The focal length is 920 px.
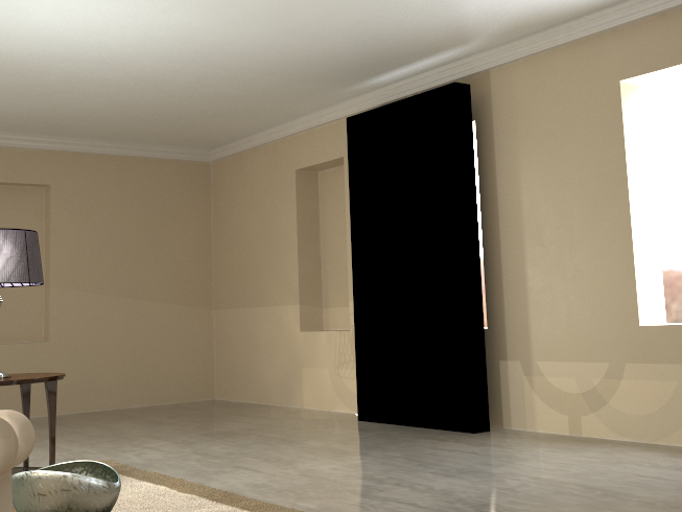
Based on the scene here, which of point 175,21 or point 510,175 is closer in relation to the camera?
point 175,21

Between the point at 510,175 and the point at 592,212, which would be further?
the point at 510,175

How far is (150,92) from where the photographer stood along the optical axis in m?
6.61

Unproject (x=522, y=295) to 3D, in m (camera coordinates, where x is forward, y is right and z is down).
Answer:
(5.60, 1.10, 0.24)

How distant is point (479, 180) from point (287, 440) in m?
2.01

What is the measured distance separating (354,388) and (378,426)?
0.90m

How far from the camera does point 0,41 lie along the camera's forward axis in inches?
209

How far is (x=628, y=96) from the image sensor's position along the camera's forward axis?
502cm

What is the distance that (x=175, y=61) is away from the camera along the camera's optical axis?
582 centimetres

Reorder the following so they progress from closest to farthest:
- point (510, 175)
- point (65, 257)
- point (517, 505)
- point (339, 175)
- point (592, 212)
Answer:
1. point (517, 505)
2. point (592, 212)
3. point (510, 175)
4. point (339, 175)
5. point (65, 257)

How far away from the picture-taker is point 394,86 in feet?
21.5

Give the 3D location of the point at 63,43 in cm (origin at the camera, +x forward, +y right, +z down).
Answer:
(538, -162, -124)

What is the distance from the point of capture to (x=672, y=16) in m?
4.71

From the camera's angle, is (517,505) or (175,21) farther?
(175,21)

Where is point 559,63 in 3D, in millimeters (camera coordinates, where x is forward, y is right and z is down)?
(5341, 1286, -1134)

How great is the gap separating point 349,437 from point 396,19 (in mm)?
2492

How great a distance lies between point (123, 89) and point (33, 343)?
8.37 feet

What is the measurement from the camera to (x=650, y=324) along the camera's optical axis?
495cm

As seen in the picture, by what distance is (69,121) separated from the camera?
7.49 m

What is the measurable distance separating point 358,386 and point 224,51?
2.47 metres

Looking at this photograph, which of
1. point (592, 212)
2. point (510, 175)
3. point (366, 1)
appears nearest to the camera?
point (366, 1)

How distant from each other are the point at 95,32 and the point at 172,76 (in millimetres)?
1031

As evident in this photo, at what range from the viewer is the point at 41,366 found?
789 centimetres
